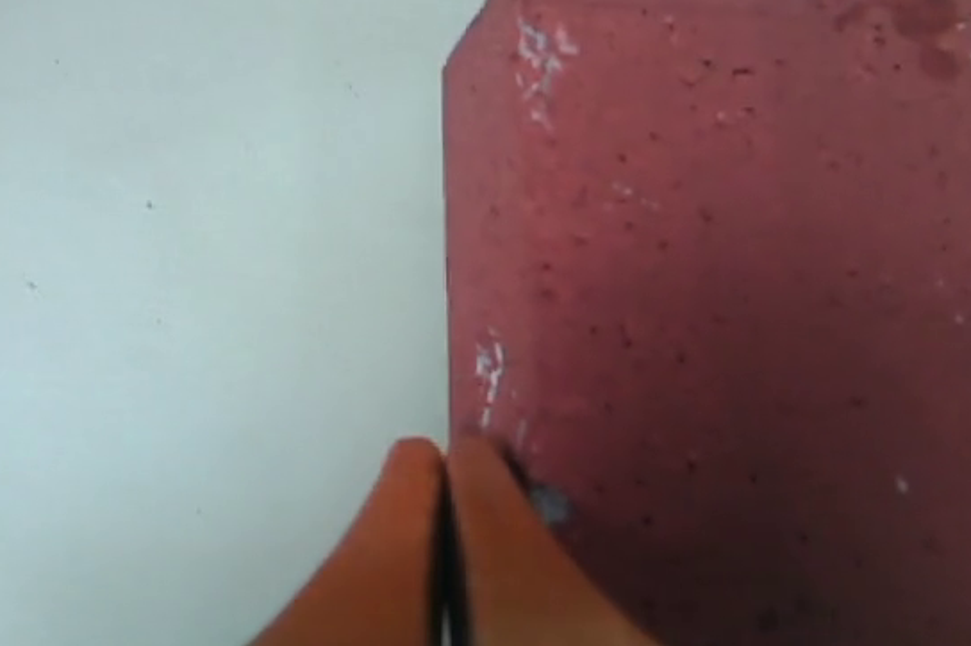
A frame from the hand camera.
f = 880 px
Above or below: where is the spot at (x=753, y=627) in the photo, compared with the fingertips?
below

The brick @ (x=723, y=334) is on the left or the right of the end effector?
right

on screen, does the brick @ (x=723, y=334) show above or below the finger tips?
above

